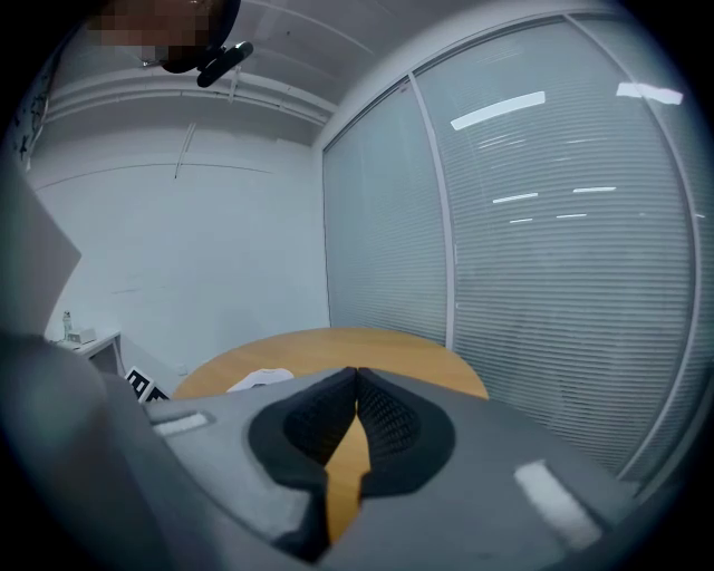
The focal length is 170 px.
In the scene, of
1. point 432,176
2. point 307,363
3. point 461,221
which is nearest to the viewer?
point 307,363

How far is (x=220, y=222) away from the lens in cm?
118.4

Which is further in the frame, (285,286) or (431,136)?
(285,286)

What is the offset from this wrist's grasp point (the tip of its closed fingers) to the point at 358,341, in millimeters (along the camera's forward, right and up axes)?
(673, 10, -223)

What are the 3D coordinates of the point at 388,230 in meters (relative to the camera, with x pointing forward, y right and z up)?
(0.979, 0.184, 0.325)

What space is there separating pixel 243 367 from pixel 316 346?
0.323 m

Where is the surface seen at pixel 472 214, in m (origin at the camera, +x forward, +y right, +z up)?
(0.613, 0.490, 0.299)

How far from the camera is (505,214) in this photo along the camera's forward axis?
0.509 metres

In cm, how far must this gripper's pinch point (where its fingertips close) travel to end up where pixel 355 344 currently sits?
68.9

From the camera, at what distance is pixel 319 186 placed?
1.569 meters

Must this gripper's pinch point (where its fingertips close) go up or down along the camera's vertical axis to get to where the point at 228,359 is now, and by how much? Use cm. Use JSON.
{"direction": "down", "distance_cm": 26.7}

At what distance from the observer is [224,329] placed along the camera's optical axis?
1.190 m

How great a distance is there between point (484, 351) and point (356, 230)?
107.6cm

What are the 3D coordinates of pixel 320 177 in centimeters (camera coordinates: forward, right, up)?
(154.7, -38.5, 109.6)

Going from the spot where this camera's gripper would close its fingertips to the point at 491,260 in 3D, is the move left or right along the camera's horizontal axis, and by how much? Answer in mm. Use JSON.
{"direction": "right", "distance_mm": 546}

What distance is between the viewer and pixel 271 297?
56.84 inches

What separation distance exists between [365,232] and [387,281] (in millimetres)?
385

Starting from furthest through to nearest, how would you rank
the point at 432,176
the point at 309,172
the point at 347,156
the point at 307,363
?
the point at 309,172 → the point at 347,156 → the point at 432,176 → the point at 307,363

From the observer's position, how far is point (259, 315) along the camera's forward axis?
4.495 ft

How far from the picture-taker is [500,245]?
0.543m

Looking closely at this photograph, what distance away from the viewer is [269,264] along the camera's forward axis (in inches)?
56.76

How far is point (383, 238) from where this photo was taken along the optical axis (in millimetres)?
1020

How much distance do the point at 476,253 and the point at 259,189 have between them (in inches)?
72.44

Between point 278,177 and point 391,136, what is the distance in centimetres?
122.7

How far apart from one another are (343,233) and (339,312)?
2.209ft

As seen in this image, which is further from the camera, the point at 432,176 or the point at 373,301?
the point at 373,301
